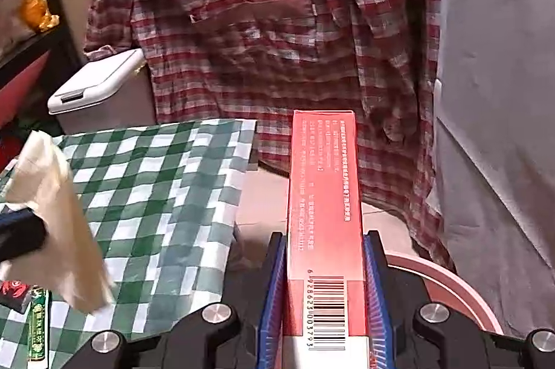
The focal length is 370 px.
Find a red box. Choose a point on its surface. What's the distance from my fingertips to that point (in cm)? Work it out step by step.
Where the fingertips would meet: pixel (327, 256), depth ≈ 12.9 cm
Red box: pixel (325, 324), depth ≈ 9.8 cm
Forward = object depth - fingertip depth = 9.8 - 12.9 = -3.1 cm
Right of the fingertips ≈ -0.1 cm
Down from the fingertips ≈ 1.2 cm
Distance = √(forward² + right² + down²) = √((-3.1)² + (-0.1)² + 1.2²) = 3.3 cm
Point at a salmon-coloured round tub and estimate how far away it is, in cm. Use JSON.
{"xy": [446, 288], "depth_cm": 32.4}
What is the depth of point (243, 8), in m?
0.660
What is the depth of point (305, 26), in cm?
61.4
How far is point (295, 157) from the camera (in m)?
0.136
